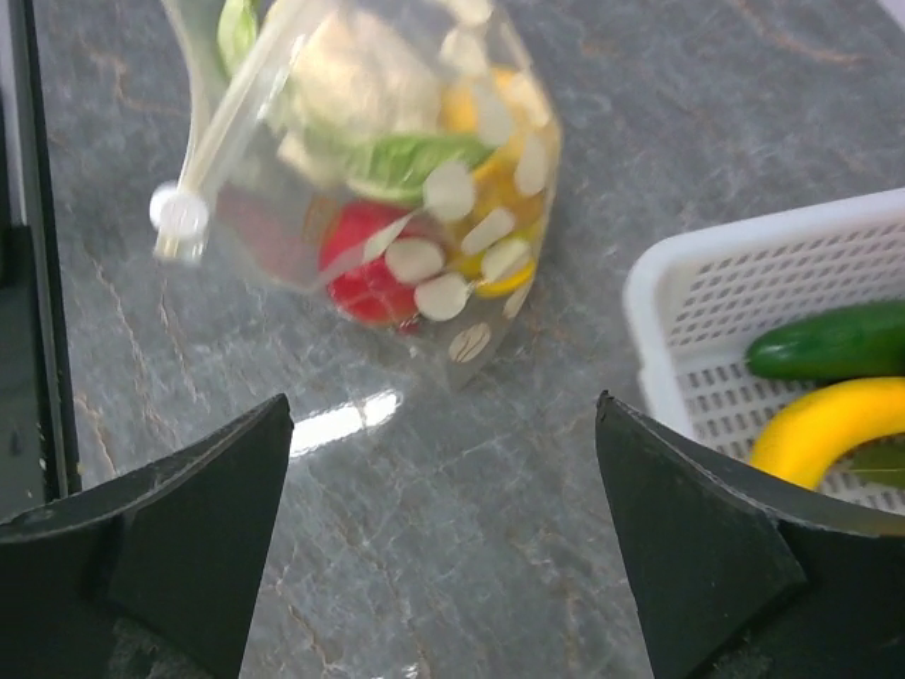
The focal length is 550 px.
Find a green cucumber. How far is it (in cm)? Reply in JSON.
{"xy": [850, 343], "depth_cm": 32.1}
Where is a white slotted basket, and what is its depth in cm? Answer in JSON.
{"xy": [709, 289], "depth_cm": 29.4}
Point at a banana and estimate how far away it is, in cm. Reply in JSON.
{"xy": [843, 416], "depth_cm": 30.5}
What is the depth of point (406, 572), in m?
0.31
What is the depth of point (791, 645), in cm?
6.8
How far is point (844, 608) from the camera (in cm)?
5.8
